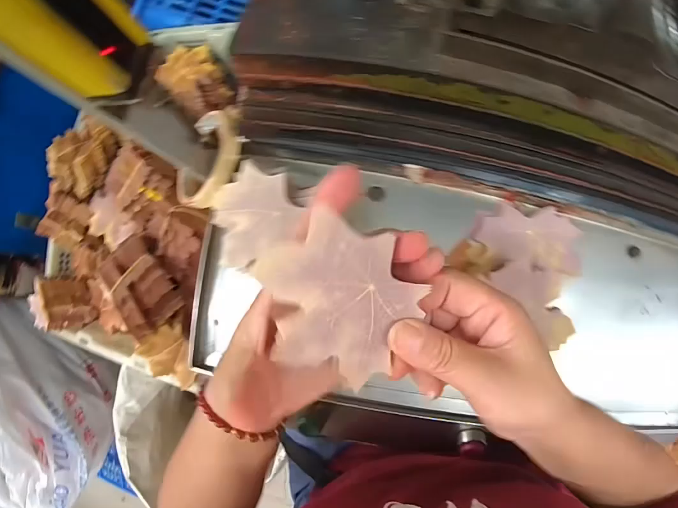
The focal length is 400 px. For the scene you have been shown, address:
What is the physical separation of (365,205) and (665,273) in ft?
0.985

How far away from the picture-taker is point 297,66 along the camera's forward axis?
250 millimetres

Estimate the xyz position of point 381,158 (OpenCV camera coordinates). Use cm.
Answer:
(3.2, -7.6, 30.8)

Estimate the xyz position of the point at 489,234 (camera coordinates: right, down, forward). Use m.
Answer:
(0.124, -0.017, 0.309)

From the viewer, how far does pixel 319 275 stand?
0.539 feet

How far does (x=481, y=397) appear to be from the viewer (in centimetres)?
17.2

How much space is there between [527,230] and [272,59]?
24.1 cm

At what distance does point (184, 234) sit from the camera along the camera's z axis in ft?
1.310

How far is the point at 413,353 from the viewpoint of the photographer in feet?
0.591

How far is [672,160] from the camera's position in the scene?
0.213m

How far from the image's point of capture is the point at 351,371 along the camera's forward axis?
0.187m

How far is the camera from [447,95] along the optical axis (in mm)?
242

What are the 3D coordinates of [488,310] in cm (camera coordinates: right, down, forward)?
(7.5, 2.8, 18.7)

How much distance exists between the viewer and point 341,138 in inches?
11.74
